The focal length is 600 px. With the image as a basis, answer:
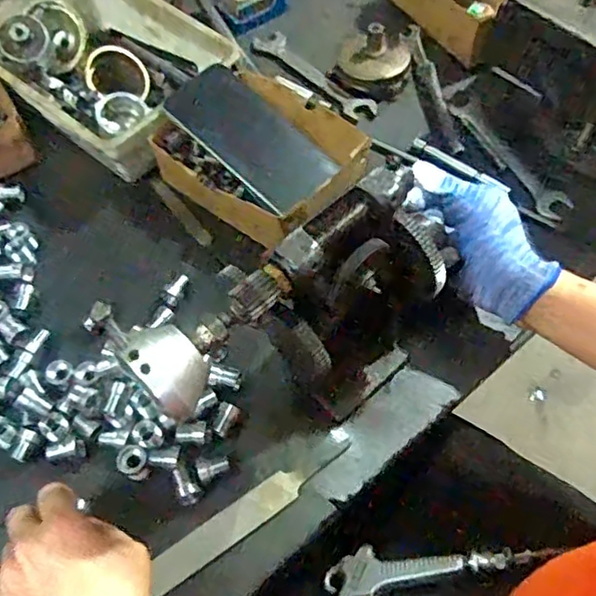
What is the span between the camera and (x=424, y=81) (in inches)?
25.26

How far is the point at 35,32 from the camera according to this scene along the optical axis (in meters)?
0.617

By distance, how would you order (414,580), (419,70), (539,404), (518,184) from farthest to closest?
(539,404) → (419,70) → (518,184) → (414,580)

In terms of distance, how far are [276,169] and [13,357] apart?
28.1 cm

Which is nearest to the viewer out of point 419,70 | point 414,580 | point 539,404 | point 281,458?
point 281,458

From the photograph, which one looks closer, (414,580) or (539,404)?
(414,580)

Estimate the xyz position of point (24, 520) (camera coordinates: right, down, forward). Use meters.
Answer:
(-0.160, 0.130, 0.342)

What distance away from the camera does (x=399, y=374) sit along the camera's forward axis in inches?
18.48

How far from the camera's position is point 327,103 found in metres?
0.633

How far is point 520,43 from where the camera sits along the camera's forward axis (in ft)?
1.880

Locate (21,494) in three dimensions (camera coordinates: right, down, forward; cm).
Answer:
(-19.9, 14.2, 42.2)

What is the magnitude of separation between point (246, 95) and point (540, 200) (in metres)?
0.291

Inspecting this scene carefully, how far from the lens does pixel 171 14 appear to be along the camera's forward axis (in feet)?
2.054

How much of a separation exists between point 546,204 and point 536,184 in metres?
0.033

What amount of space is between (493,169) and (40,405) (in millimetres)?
460

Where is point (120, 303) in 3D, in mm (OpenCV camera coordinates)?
(-151, 6, 513)

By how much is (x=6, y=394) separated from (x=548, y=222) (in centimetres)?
48.8

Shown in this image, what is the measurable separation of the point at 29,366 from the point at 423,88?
46.8cm

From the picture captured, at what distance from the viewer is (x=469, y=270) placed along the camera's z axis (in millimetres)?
445

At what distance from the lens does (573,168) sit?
588mm

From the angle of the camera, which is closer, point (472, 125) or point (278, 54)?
point (472, 125)

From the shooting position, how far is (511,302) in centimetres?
44.3

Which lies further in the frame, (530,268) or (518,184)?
(518,184)
